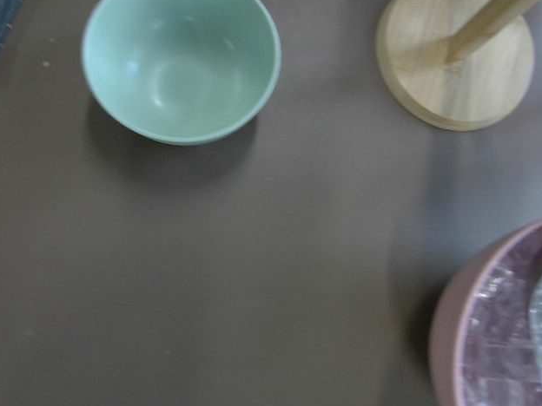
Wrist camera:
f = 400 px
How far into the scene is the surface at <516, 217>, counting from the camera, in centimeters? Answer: The surface at <516, 217> sits about 36 cm away.
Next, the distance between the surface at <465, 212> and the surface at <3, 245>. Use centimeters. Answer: 37 cm
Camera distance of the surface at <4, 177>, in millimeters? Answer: Approximately 309 mm.
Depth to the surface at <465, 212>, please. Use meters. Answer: Close to 0.35 m.
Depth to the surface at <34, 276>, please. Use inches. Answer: About 12 in from the camera.
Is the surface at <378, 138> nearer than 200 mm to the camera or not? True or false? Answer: false
